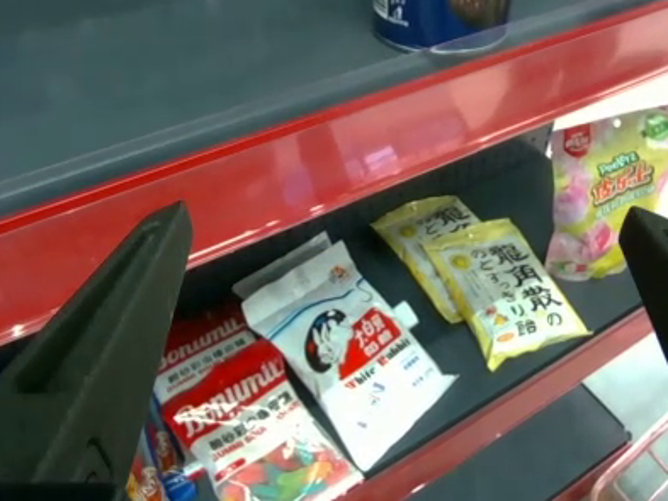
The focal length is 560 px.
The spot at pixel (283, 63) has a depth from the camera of 25 centimetres.
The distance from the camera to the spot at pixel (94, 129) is 22 centimetres.
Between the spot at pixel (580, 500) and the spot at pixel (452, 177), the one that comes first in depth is the spot at pixel (452, 177).
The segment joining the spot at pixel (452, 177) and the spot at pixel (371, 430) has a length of 37 centimetres.
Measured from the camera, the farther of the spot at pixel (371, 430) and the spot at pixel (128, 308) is the spot at pixel (371, 430).
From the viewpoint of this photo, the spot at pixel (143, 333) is 11 centimetres away.
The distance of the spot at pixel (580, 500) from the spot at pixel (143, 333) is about 99 centimetres.
